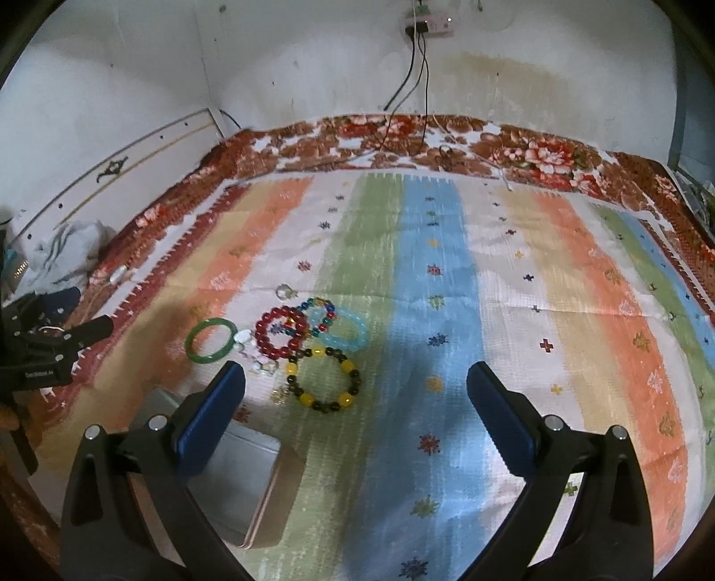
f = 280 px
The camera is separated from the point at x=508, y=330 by 11.3 in.
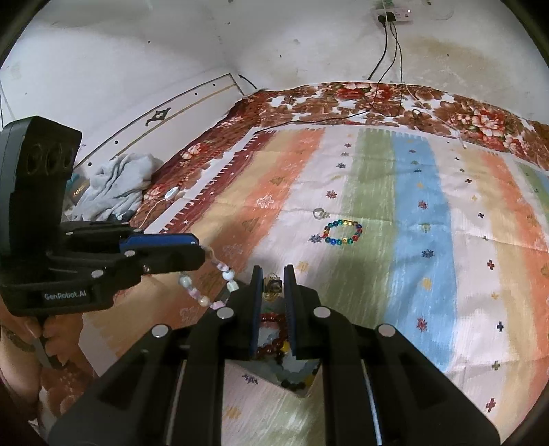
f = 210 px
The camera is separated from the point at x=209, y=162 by 26.7 in.
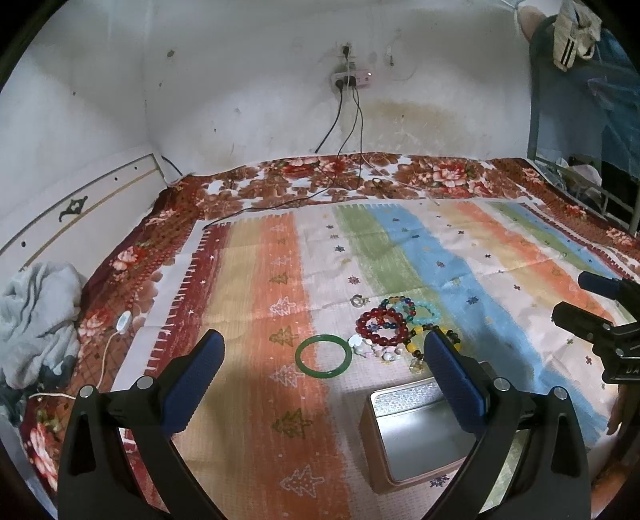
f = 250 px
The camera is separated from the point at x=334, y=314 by 15.0 in.
